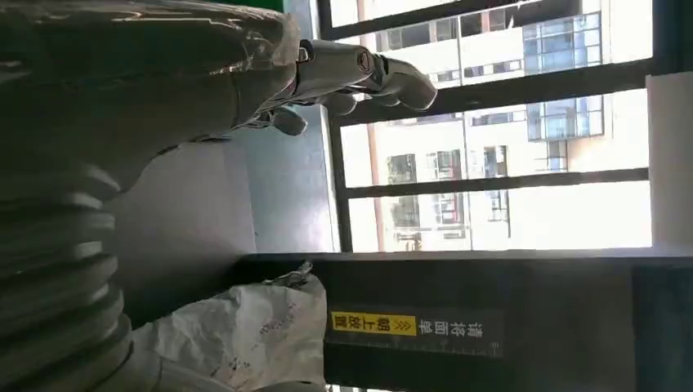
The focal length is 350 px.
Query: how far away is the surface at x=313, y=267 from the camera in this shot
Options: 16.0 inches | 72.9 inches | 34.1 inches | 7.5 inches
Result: 16.0 inches
